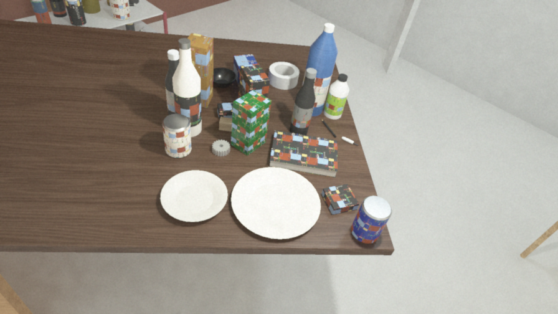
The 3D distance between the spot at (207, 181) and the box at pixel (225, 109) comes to 0.291 metres.
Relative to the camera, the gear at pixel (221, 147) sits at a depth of 1.110 metres.
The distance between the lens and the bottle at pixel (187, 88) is 1.028 metres.
